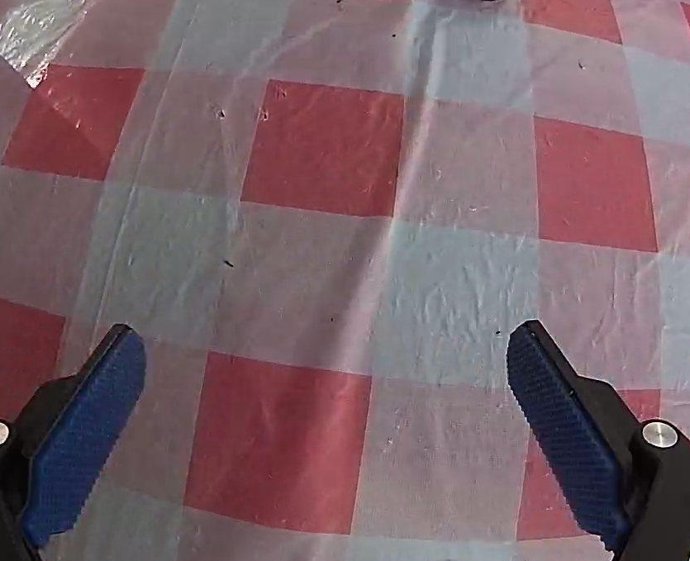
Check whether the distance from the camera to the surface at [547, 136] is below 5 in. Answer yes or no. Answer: no
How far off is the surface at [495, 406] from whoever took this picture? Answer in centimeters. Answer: roughly 17.0 cm
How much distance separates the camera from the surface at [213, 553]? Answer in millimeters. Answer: roughly 153 mm
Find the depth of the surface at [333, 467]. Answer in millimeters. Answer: roughly 163 mm
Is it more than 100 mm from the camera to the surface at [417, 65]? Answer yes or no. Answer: yes
